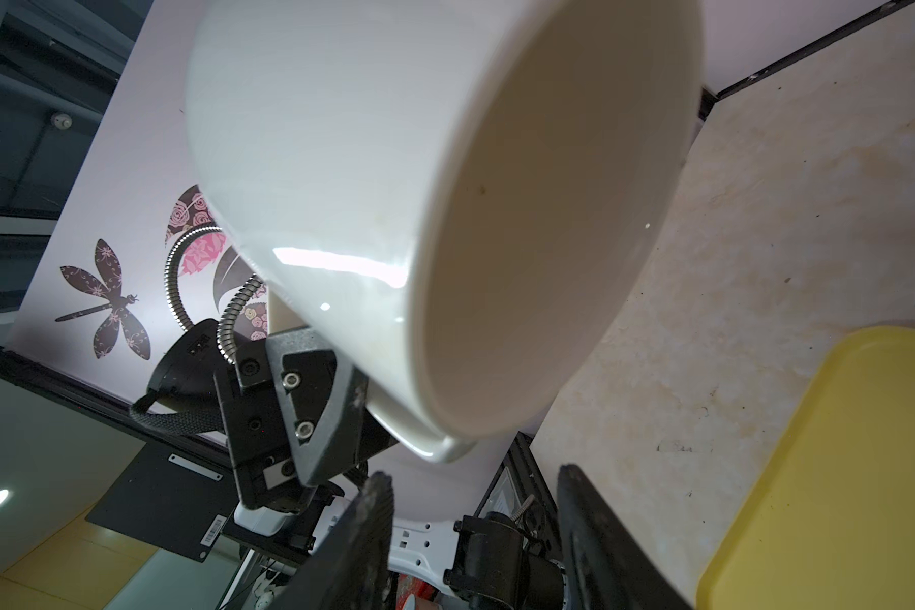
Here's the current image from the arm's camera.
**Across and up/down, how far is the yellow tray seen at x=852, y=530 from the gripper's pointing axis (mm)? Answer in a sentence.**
In the end effector's frame, pointing the fingers straight at the yellow tray seen at x=852, y=530 calls for a shift of 259mm to the right and 154mm down.

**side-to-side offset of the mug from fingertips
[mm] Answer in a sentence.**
It comes to 7mm to the left.

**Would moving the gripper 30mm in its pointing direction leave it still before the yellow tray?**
yes

